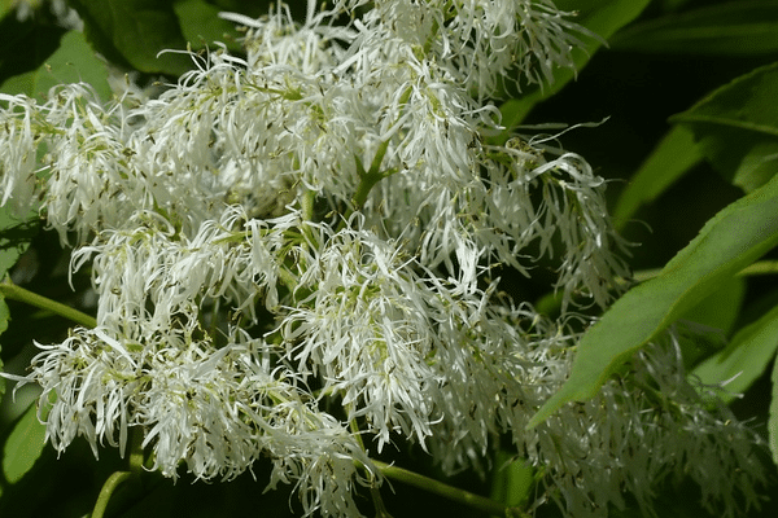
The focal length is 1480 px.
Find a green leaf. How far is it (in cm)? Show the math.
Location: (774, 415)
Edge pixels: (776, 359), (776, 464)
Apparent span = 464 - 359 = 105 px
Real span ~ 4.2 cm
Depth = focal length * real span / apparent span = 1480 * 4.2 / 105 = 59.2 cm
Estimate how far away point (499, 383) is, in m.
0.65
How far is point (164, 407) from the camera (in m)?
0.61
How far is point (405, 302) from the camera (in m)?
0.62
